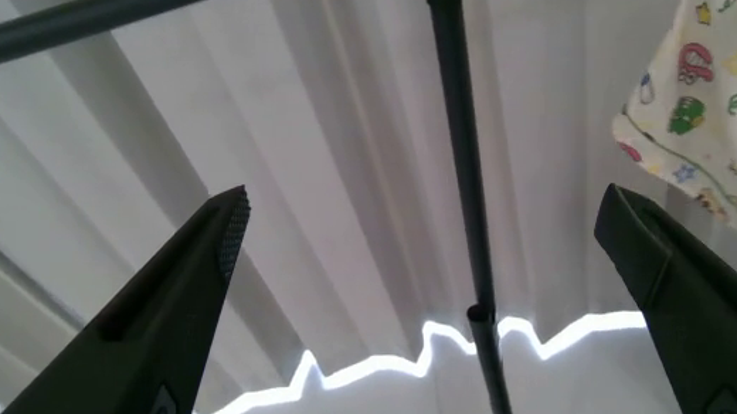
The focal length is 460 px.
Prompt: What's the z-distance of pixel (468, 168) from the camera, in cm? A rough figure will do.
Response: 33

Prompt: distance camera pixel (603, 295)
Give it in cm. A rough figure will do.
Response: 109

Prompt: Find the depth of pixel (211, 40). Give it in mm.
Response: 710

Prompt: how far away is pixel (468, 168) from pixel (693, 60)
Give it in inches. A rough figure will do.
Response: 14

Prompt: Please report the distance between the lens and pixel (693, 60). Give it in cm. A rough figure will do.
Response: 49

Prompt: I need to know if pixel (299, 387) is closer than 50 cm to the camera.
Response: no

